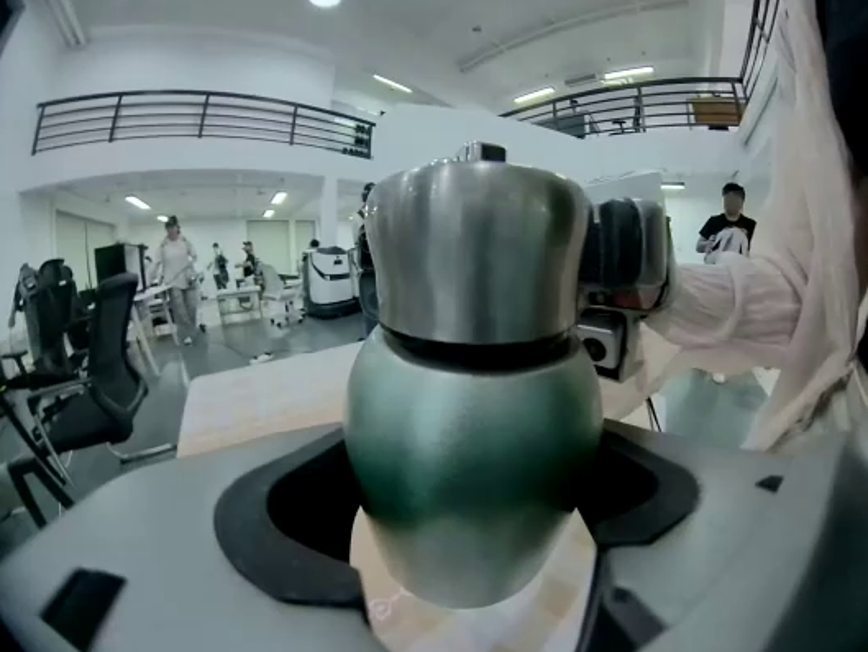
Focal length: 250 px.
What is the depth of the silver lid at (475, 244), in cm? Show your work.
Actual size ≈ 8.2 cm
Edge pixels: (471, 344), (479, 162)
Apparent size = sqrt((479 - 471)^2 + (344 - 162)^2) = 182 px
Depth = focal length * actual size / apparent size = 250 * 8.2 / 182 = 11.3 cm
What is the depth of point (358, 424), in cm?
11.2
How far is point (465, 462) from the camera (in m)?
0.104
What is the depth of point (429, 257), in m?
0.106
